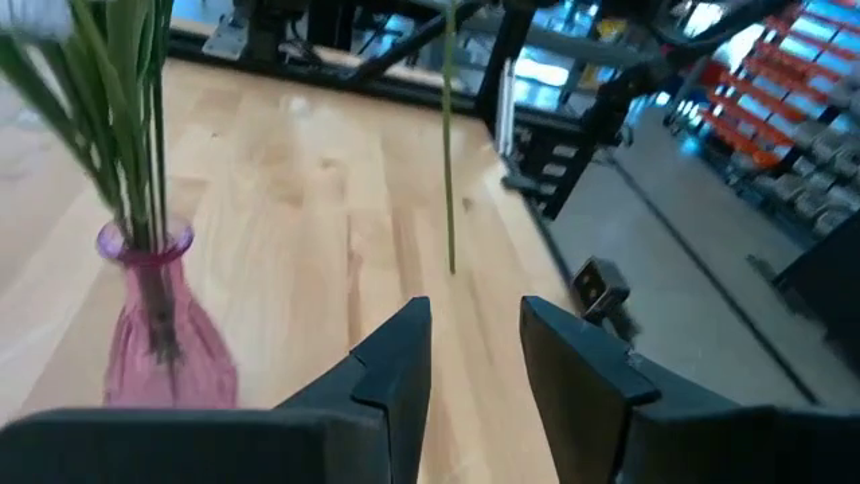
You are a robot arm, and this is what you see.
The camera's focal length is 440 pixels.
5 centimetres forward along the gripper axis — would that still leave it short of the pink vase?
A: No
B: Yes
B: Yes
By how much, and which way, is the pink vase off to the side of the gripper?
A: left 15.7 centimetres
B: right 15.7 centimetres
A: left 15.7 centimetres
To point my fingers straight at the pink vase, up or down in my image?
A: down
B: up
A: down
